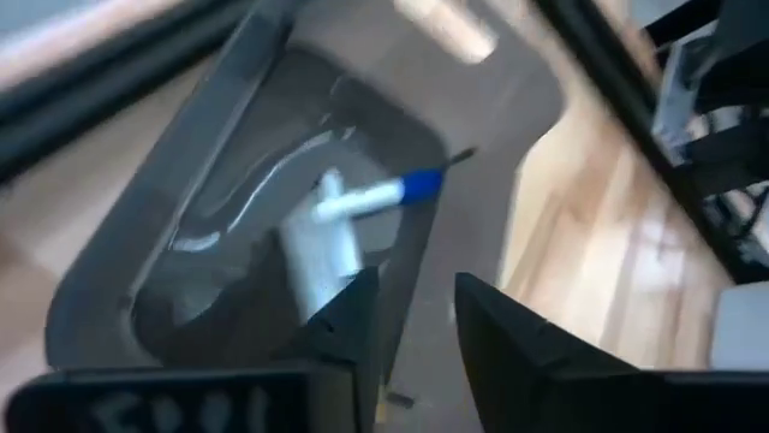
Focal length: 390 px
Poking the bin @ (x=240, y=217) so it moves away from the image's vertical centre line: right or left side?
Right
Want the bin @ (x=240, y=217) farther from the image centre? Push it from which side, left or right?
Right
